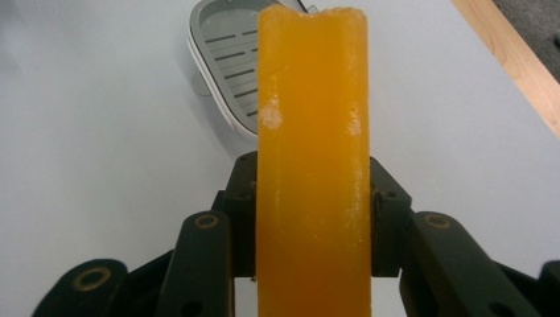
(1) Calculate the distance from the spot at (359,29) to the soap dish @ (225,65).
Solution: Roughly 14.7 cm in a straight line.
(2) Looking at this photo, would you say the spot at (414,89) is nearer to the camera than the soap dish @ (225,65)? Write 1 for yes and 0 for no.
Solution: 0
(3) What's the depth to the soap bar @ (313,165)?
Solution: Somewhere near 7.4 cm.
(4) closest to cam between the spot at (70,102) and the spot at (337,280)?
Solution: The spot at (337,280) is nearer the lens.
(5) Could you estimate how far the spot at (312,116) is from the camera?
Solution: Roughly 7.5 cm from the viewpoint.
